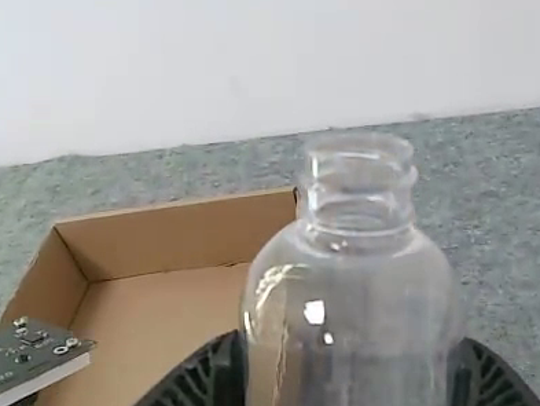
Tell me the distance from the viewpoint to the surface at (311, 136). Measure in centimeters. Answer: 48.4 centimeters
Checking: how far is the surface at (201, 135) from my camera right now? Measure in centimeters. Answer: 51.7 centimeters
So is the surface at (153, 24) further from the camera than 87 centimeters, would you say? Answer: no
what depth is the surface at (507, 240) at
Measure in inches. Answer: 13.2 inches
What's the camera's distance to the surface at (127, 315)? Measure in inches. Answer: 15.2 inches
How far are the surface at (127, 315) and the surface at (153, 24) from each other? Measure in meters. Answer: 0.208 meters
